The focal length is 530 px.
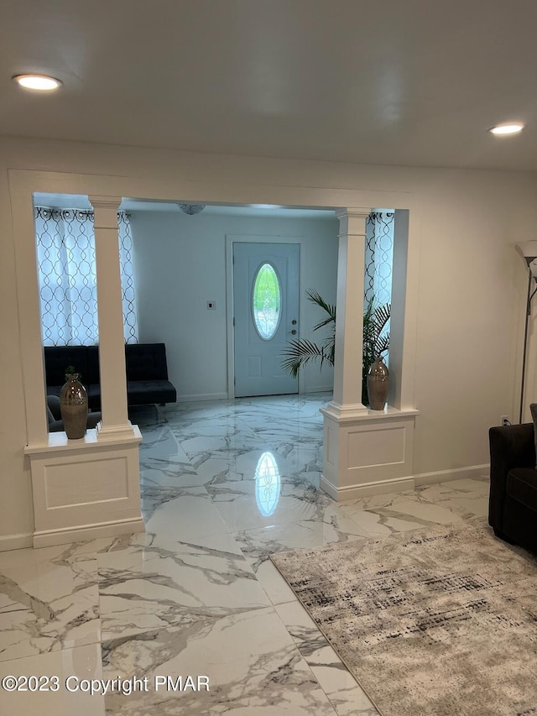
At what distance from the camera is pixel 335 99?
2264 mm

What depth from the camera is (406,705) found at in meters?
1.95

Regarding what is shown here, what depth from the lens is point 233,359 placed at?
7031 millimetres

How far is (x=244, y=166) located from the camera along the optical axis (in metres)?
3.30

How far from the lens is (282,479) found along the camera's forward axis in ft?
13.8

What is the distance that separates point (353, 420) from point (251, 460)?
51.1 inches

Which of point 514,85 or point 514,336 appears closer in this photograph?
point 514,85

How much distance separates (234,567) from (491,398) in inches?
96.6

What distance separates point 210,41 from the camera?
171 centimetres

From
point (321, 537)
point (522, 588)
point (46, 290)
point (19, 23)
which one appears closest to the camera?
point (19, 23)

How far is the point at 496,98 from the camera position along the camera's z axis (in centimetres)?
227

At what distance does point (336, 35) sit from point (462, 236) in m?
2.51

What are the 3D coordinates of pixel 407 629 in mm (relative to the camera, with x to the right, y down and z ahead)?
(618, 1207, 2373)

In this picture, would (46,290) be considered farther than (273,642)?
Yes

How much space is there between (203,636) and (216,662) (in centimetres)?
18

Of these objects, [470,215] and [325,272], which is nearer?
[470,215]

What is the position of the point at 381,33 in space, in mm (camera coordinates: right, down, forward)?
(353, -1013, 1668)

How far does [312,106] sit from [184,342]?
472 cm

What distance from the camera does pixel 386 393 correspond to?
12.6 feet

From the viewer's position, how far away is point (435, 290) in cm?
387

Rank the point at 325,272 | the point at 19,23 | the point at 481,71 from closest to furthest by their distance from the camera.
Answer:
the point at 19,23 → the point at 481,71 → the point at 325,272

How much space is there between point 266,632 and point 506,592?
123 centimetres

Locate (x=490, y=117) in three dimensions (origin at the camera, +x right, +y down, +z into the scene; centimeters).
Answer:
(106, -115, 254)
